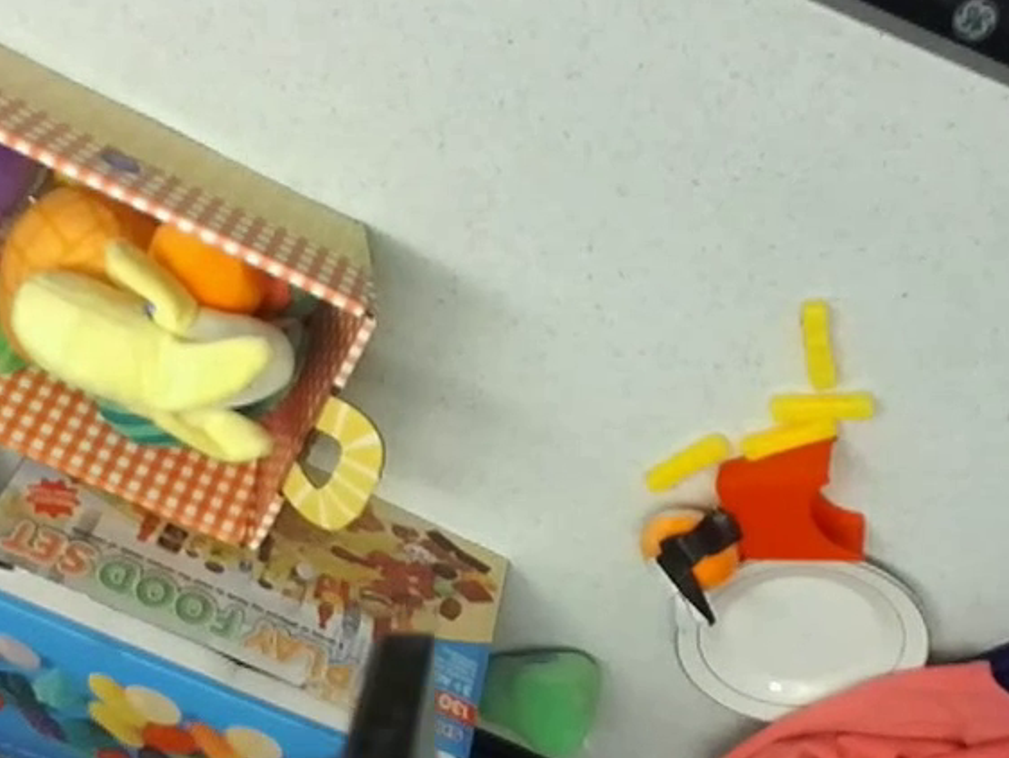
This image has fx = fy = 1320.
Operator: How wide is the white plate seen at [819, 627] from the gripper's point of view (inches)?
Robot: 6 inches
